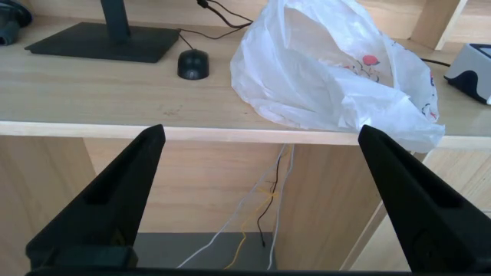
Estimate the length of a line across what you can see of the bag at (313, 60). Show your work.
True size ≈ 28.6 cm
Endpoints: (239, 46), (433, 85)
Apparent size = √((433 − 239)² + (85 − 46)²) = 198 px
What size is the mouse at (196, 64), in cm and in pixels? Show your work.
True size ≈ 4.9 cm
Endpoints: (178, 64), (208, 64)
Apparent size = 208 − 178 = 30 px
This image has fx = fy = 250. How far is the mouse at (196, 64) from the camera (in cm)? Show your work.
Depth = focal length × true size / apparent size = 250 × 4.9 / 30 = 40.8 cm
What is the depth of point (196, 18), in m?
0.685
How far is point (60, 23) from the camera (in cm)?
60.2
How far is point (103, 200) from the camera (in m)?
0.085
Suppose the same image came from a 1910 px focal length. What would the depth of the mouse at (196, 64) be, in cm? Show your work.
Depth = focal length × true size / apparent size = 1910 × 4.9 / 30 = 312.0 cm
